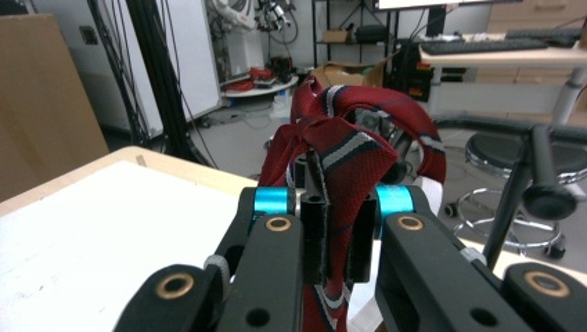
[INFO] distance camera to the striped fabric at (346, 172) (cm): 8.3
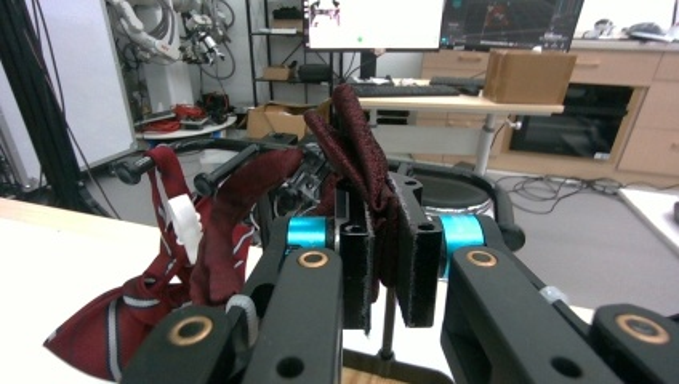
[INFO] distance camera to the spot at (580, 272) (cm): 139.0
